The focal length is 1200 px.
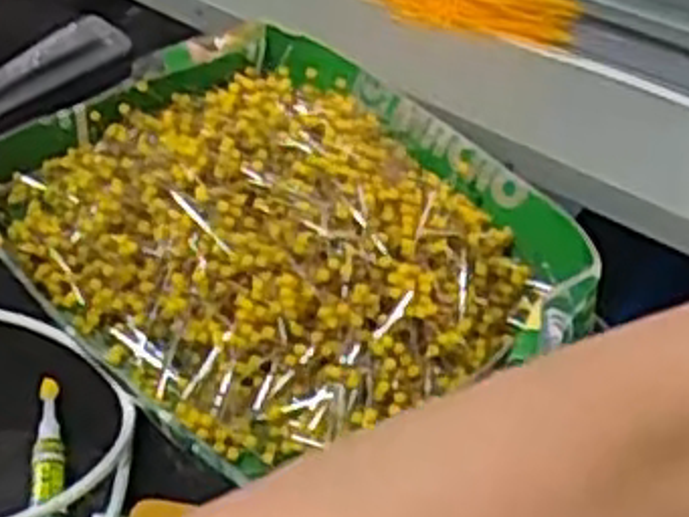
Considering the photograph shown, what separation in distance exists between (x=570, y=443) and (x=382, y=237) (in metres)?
0.215

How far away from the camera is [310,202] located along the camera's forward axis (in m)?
0.541

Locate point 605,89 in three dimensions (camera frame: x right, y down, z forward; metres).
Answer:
(0.152, -0.099, 0.708)

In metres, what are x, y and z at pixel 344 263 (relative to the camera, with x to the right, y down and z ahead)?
(0.000, 0.002, 0.521)

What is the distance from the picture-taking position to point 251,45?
0.651m

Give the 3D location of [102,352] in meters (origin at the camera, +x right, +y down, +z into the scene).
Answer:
(-0.107, 0.041, 0.525)

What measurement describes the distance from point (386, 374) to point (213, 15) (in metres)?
0.311

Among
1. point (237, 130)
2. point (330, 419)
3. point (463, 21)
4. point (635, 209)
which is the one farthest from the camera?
point (463, 21)

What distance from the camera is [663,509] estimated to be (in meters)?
0.333

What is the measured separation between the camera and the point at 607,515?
0.336m

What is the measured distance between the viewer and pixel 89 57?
67.9cm

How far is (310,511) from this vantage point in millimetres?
341

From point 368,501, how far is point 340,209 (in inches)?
8.61

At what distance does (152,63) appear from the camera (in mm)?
628

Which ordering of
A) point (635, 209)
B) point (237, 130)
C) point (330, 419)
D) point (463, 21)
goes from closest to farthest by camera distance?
point (330, 419)
point (237, 130)
point (635, 209)
point (463, 21)

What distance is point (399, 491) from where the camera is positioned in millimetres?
340

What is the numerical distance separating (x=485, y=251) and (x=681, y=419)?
0.248 meters

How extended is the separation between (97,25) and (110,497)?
0.326 meters

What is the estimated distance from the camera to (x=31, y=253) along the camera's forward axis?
0.555 meters

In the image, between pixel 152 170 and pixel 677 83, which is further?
pixel 677 83

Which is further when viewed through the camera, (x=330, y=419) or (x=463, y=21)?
(x=463, y=21)

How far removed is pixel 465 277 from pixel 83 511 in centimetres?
19.5
